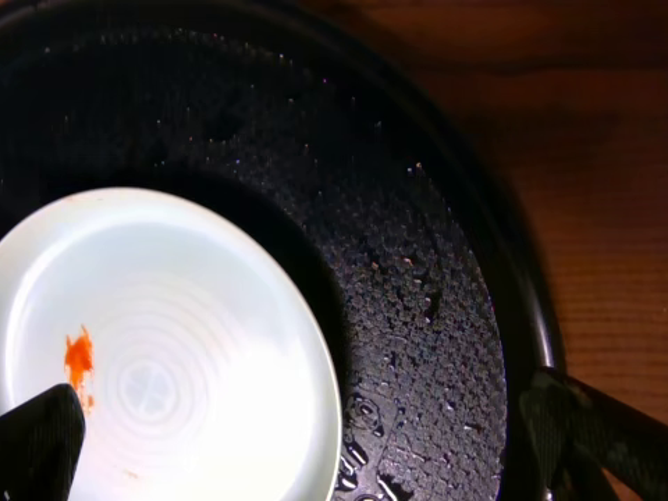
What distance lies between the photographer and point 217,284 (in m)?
0.195

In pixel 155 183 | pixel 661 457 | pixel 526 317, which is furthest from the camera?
pixel 155 183

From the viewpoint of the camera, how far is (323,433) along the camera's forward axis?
19.3cm

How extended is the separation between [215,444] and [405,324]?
0.102 metres

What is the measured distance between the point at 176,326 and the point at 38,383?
8.3 centimetres

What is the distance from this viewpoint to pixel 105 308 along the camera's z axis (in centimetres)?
20.4

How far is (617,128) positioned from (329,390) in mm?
148

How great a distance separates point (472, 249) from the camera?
178mm

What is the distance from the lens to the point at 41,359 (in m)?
0.210

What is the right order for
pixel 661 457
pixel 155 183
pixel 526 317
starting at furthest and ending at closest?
pixel 155 183
pixel 526 317
pixel 661 457

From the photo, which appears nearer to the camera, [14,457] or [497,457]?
[14,457]

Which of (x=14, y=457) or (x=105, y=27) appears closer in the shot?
(x=14, y=457)

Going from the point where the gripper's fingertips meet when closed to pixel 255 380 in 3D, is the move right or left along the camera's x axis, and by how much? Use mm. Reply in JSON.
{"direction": "left", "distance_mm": 25}

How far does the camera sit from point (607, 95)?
0.173 metres

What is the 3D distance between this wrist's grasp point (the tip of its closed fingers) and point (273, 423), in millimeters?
111

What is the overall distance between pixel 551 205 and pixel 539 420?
10.6 cm

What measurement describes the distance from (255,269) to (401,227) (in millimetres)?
63

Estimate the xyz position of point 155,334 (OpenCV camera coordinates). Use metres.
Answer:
(-0.083, 0.039, 0.201)

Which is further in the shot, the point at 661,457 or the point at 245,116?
the point at 245,116

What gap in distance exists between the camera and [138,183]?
0.648 feet

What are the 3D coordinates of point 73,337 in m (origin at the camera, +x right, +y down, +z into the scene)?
(-0.126, 0.042, 0.207)

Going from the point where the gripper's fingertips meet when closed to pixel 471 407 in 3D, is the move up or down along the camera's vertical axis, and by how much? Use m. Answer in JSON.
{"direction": "down", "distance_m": 0.028}

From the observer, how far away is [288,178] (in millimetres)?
188

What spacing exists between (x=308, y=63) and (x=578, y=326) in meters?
0.145

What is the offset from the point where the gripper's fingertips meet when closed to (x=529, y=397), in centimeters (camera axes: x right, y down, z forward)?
(5.1, -0.3, 0.5)

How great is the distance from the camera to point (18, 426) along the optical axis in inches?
2.77

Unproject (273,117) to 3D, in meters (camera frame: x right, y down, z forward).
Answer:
(-0.026, -0.055, 0.186)
